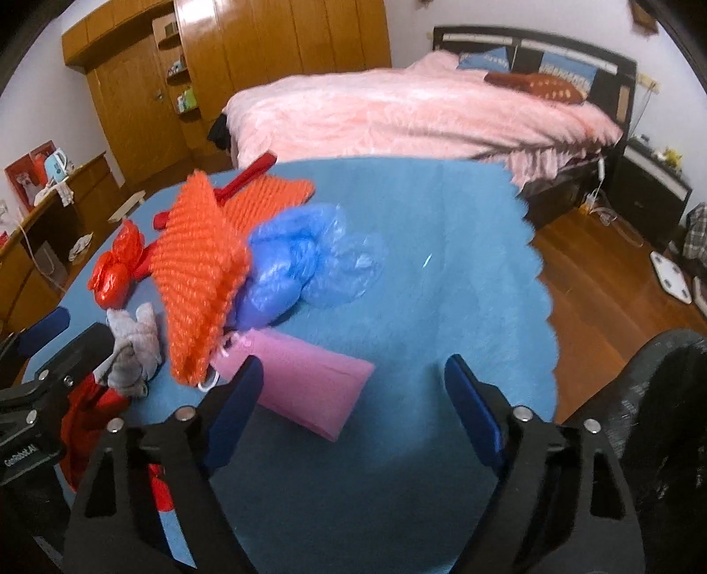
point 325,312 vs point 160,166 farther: Point 160,166.
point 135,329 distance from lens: 0.132 meters.
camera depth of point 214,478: 0.100 meters.
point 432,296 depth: 0.161 meters.
